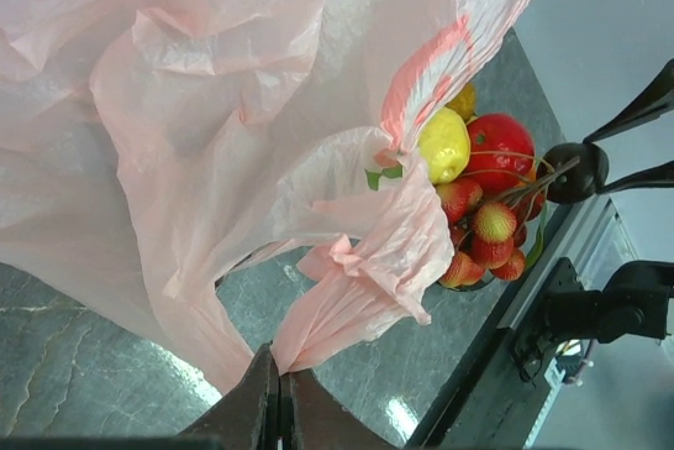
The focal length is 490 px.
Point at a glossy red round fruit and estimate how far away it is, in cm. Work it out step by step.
Position in the image: (494, 132)
Edges: (497, 192), (502, 113)
Apparent size = sqrt((502 - 497)^2 + (192 - 113)^2) = 79 px
True size ≈ 7.9 cm
Distance = focal length * true size / apparent size = 490 * 7.9 / 79 = 49.0 cm
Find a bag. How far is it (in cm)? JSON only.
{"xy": [143, 163], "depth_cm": 24.1}
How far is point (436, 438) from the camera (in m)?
0.51
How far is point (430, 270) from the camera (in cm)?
13.4
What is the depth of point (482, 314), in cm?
57.5
